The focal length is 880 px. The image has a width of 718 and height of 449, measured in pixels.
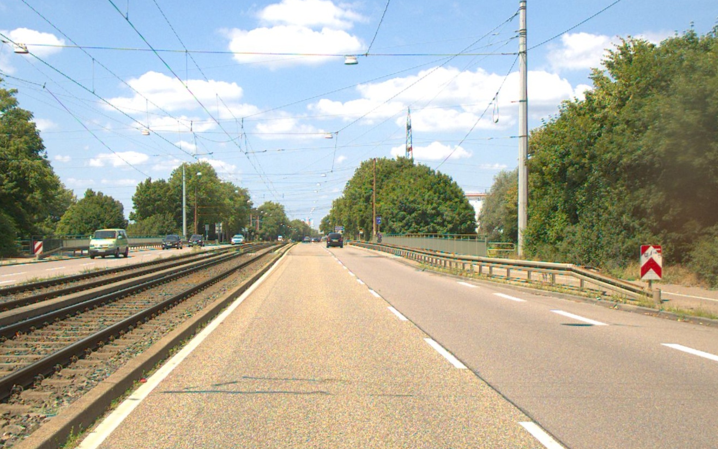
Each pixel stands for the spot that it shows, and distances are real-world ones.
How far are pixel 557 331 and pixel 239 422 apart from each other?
27.9ft

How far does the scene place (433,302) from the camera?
20124 millimetres

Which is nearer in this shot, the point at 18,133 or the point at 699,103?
the point at 699,103

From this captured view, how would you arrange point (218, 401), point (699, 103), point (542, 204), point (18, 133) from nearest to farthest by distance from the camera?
point (218, 401)
point (699, 103)
point (542, 204)
point (18, 133)

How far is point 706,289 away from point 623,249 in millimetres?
7309

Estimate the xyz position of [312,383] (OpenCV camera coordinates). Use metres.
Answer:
(-0.48, 1.53, 8.91)

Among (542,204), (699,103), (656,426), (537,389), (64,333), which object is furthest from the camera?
(542,204)

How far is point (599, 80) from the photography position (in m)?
35.9

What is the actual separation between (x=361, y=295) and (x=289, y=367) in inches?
478

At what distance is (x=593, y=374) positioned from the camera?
990 centimetres

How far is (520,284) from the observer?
27.5 m

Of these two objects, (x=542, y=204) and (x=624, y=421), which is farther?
(x=542, y=204)

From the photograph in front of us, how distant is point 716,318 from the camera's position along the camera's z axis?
16945mm

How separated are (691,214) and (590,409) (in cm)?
2125

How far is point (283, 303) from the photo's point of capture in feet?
62.4

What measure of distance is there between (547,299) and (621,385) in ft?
44.0

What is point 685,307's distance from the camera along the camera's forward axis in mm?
18395

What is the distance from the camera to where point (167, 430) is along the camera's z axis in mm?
6635

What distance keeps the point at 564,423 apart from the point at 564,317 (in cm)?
1019

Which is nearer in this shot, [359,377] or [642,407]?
[642,407]

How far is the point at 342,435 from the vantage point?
22.0 ft

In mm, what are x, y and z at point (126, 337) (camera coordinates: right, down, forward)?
(-3237, 1493, 12086)

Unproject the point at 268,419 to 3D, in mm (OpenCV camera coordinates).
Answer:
(-734, 1505, 7091)
